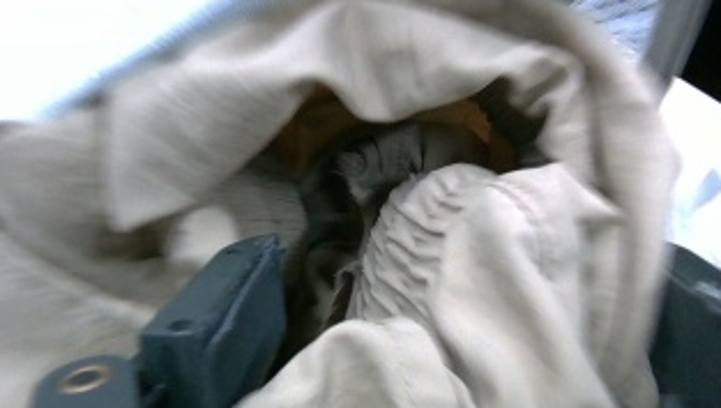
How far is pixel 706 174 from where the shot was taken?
11.44 inches

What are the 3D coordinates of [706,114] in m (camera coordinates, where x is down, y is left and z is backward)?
(-0.063, -0.239, -0.325)

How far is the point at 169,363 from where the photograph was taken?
0.236ft

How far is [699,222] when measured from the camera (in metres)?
0.269

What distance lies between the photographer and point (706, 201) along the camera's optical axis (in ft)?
0.913

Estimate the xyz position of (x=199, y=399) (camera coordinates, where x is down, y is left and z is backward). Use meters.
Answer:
(0.028, 0.023, -0.072)

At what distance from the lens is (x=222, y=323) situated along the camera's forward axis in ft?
0.257

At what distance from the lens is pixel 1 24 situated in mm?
304

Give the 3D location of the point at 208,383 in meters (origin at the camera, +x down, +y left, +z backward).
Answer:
(0.026, 0.021, -0.072)

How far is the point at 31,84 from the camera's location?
28.0 cm

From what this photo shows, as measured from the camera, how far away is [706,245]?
259mm

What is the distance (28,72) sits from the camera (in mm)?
285
